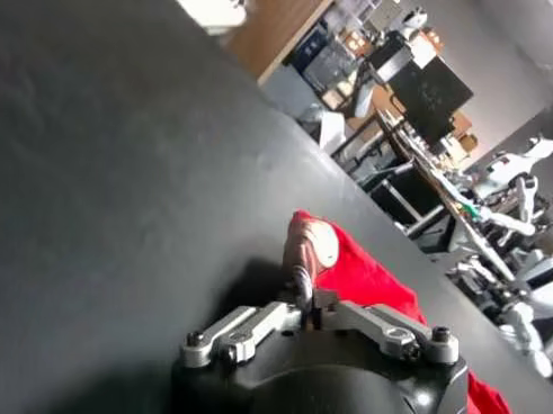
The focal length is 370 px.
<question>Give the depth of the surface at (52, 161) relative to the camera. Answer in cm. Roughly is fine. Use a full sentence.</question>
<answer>The estimated depth of the surface at (52, 161) from the camera is 19 cm.</answer>
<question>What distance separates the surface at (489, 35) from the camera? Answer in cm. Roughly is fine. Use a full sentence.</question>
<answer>In camera coordinates, the surface at (489, 35) has a depth of 624 cm.</answer>
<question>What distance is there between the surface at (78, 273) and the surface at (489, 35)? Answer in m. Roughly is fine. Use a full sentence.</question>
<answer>The distance separating the surface at (78, 273) and the surface at (489, 35) is roughly 7.77 m.</answer>
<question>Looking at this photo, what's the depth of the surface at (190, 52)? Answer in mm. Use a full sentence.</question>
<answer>Looking through the camera, the surface at (190, 52) is about 449 mm away.</answer>
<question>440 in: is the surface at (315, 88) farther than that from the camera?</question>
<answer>No.</answer>
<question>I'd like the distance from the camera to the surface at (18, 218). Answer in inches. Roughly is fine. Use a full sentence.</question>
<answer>From the viewpoint of this photo, the surface at (18, 218) is 6 in away.</answer>
